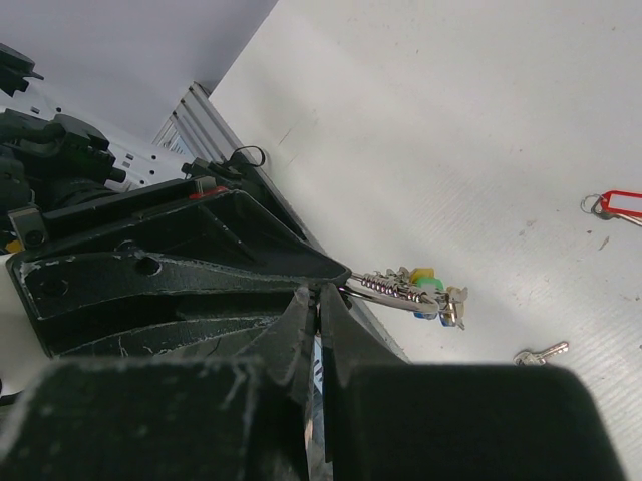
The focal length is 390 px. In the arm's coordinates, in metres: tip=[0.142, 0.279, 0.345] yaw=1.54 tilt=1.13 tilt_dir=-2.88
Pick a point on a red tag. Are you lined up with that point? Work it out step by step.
Red tag: pixel (617, 203)
Spot straight below the gripper: (479, 303)
Gap right in the picture ~ 0.132 m
Gap up in the picture ~ 0.093 m
Picture right, in the arm's axes = (cos(yaw), sin(yaw)) = (cos(1.54), sin(1.54)) = (0.031, 1.000)
Picture up, in the arm's axes = (-sin(yaw), cos(yaw)) = (-1.000, 0.031)
Move = gap right * picture right + gap up * picture up = 0.132 * (0.031, 1.000) + 0.093 * (-1.000, 0.031) = (-0.089, 0.135) m
Target = tip + move = (0.142, 0.279) + (-0.089, 0.135) = (0.053, 0.414) m
Distance to move = sqrt((-0.089)**2 + 0.135**2) = 0.162 m
Lined up (within 0.02 m)? 0.162 >= 0.02, so no
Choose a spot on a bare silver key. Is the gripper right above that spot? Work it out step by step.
Bare silver key: pixel (543, 356)
Spot straight below the gripper: (479, 303)
Gap right in the picture ~ 0.058 m
Gap up in the picture ~ -0.053 m
Picture right, in the arm's axes = (cos(yaw), sin(yaw)) = (cos(1.54), sin(1.54)) = (0.031, 1.000)
Picture up, in the arm's axes = (-sin(yaw), cos(yaw)) = (-1.000, 0.031)
Move = gap right * picture right + gap up * picture up = 0.058 * (0.031, 1.000) + (-0.053) * (-1.000, 0.031) = (0.055, 0.056) m
Target = tip + move = (0.142, 0.279) + (0.055, 0.056) = (0.197, 0.335) m
Distance to move = sqrt(0.055**2 + 0.056**2) = 0.078 m
Lined up (within 0.02 m)? 0.078 >= 0.02, so no
